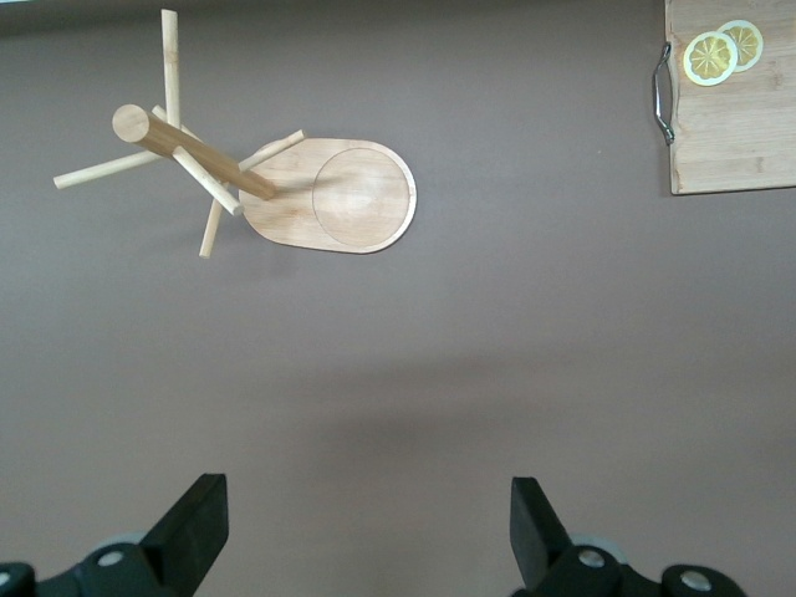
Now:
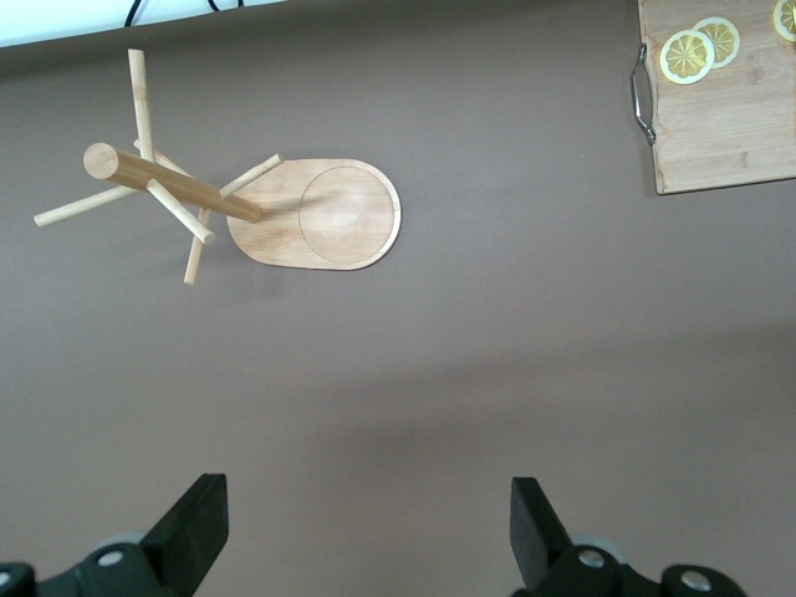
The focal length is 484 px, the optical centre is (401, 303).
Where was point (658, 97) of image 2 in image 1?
[679, 97]
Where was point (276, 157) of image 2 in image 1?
[300, 133]
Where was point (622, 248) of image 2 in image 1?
[633, 245]
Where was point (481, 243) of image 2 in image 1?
[495, 233]
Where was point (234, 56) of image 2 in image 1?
[254, 28]
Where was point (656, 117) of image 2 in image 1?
[675, 117]
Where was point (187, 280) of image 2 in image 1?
[202, 253]
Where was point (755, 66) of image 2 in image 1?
[776, 72]
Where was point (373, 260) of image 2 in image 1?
[386, 245]
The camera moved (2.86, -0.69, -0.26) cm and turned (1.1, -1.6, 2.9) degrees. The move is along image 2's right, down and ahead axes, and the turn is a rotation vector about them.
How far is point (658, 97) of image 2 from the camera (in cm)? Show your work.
Same point in image 1: (679, 97)
Lens distortion: small
Corrected for the turn = (679, 97) rotated by (-1.1, 1.6, -2.9) degrees = (684, 90)
Shift in x = 684 - 658 = 26 px
Pixels from centre = 684 - 401 = 283 px
Depth = (focal length × move right - pixels from centre × move ahead) / shift = (484 × 2.86 - 283 × (-0.26)) / 26 = (1384.24 - (-73.58)) / 26 = 1457.82 / 26 = 56.1 cm
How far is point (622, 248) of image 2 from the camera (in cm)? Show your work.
Same point in image 1: (633, 245)
Lens distortion: small
Corrected for the turn = (633, 245) rotated by (-1.1, 1.6, -2.9) degrees = (646, 242)
Shift in x = 646 - 622 = 24 px
Pixels from centre = 646 - 401 = 245 px
Depth = (focal length × move right - pixels from centre × move ahead) / shift = (484 × 2.86 - 245 × (-0.26)) / 24 = (1384.24 - (-63.7)) / 24 = 1447.94 / 24 = 60.3 cm
